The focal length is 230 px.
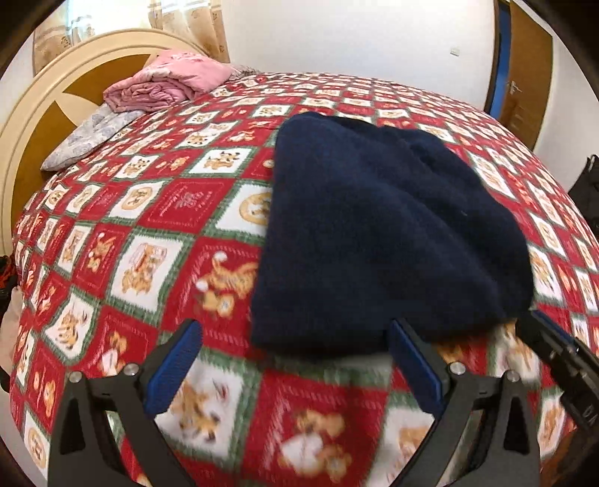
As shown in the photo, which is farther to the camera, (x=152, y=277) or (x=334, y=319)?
(x=152, y=277)

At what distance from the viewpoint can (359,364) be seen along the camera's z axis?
0.133 meters

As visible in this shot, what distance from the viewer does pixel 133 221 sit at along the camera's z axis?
0.734 feet

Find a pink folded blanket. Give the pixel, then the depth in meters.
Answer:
(168,80), 0.598 meters

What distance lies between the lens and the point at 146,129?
506 mm

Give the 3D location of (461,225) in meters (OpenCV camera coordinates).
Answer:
(0.122, -0.021, 0.131)

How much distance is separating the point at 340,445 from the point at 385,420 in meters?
0.033

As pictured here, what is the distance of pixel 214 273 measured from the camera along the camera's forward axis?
0.176 m

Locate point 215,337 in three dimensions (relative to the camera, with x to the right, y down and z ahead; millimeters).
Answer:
(-54, 57, 147)

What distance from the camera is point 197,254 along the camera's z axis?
18.8 centimetres

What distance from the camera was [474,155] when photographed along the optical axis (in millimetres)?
317

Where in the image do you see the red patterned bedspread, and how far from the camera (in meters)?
(149, 240), 0.204 meters

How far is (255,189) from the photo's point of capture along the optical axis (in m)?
0.243

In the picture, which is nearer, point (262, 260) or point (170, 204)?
point (262, 260)

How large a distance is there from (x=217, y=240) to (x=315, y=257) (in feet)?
0.348

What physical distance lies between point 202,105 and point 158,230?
0.567m

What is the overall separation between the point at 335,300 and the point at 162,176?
301mm

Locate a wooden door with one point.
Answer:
(524, 75)

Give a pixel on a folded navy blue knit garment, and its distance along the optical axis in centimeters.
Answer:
(390, 232), 12.7 centimeters

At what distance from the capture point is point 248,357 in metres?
0.138

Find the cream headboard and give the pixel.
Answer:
(33, 111)

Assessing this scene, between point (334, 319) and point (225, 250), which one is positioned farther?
point (225, 250)

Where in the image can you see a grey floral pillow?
[86,138]
